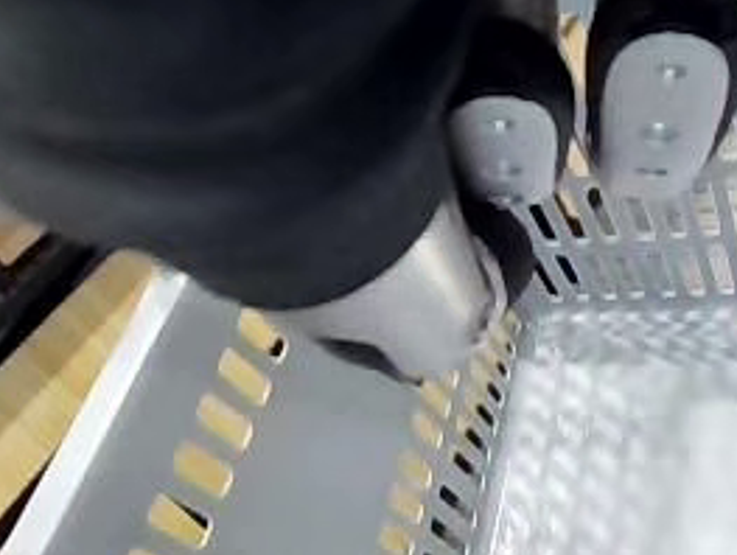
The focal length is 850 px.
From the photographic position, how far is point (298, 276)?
0.276 ft

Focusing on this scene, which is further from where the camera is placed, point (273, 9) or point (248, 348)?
point (248, 348)

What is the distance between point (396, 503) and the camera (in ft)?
1.058

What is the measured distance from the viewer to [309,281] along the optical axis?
8.6 cm

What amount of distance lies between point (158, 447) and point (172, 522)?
0.020 metres

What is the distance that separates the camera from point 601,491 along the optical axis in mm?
352

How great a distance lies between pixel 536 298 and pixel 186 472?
20.6 cm

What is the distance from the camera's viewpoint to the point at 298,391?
0.905ft

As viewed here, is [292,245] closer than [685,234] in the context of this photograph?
Yes

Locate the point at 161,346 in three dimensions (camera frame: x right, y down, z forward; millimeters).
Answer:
(-54, 18, 236)

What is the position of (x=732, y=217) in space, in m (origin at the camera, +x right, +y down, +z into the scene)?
(0.154, -0.025, 0.341)

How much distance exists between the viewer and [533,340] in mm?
390

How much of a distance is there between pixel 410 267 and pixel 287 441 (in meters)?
0.190

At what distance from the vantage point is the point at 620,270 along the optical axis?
370 mm

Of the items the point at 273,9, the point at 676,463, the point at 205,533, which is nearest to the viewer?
the point at 273,9

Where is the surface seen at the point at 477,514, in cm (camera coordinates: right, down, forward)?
(4.6, 9.8, 35.5)

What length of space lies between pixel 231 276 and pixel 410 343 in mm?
25

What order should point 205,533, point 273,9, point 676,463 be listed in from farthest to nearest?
point 676,463, point 205,533, point 273,9

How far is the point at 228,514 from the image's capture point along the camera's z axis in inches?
9.81

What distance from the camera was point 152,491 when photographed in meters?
0.230

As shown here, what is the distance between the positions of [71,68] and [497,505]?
318 millimetres

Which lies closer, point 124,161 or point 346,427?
point 124,161

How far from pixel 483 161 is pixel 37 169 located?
0.156 ft
